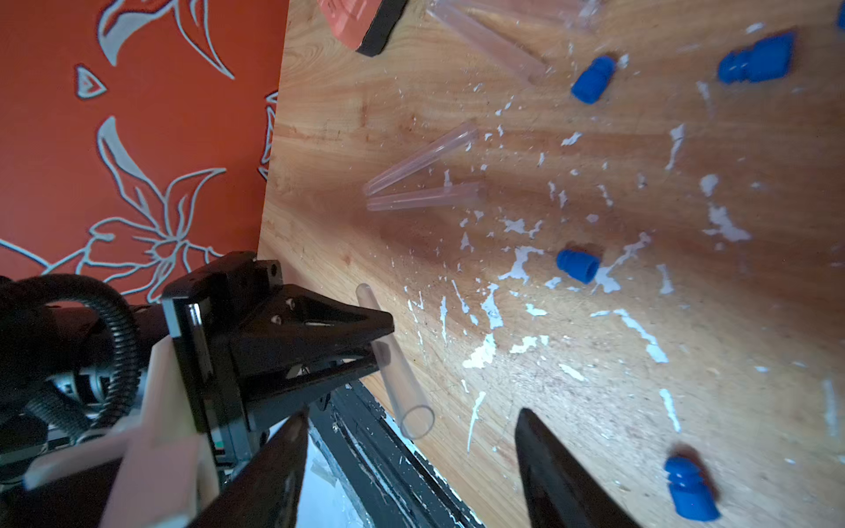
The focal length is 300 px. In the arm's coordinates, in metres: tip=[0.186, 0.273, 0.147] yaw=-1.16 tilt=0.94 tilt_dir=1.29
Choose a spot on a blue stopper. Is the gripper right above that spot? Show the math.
Blue stopper: at (691, 493)
Where the gripper would land: (569, 356)
Gap right in the picture ≈ 0.055 m
Gap up in the picture ≈ -0.047 m
Picture right, in the arm's axes = (cos(yaw), sin(yaw)) = (cos(-1.16), sin(-1.16)) = (0.399, -0.917)
Picture up, in the arm's axes = (-sin(yaw), cos(yaw)) = (0.917, 0.399)
Move = gap right * picture right + gap up * picture up = 0.055 * (0.399, -0.917) + (-0.047) * (0.917, 0.399) = (-0.021, -0.069) m
New position = tip + move = (0.186, 0.273) + (-0.021, -0.069) = (0.165, 0.204) m
Length of the move = sqrt((-0.021)^2 + (-0.069)^2) = 0.072 m
Lined up (within 0.02 m)? 0.072 >= 0.02, so no
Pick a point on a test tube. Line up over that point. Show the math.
Test tube: at (464, 134)
Where the gripper would land: (569, 356)
Gap right in the picture ≈ -0.070 m
Gap up in the picture ≈ 0.155 m
Picture right, in the arm's axes = (cos(yaw), sin(yaw)) = (cos(-1.16), sin(-1.16)) = (0.399, -0.917)
Picture up, in the arm's axes = (-sin(yaw), cos(yaw)) = (0.917, 0.399)
Move = gap right * picture right + gap up * picture up = -0.070 * (0.399, -0.917) + 0.155 * (0.917, 0.399) = (0.114, 0.126) m
New position = tip + move = (0.186, 0.273) + (0.114, 0.126) = (0.300, 0.399) m
Length of the move = sqrt(0.114^2 + 0.126^2) = 0.170 m
Lined up to begin with (within 0.02 m)? 0.170 >= 0.02, so no
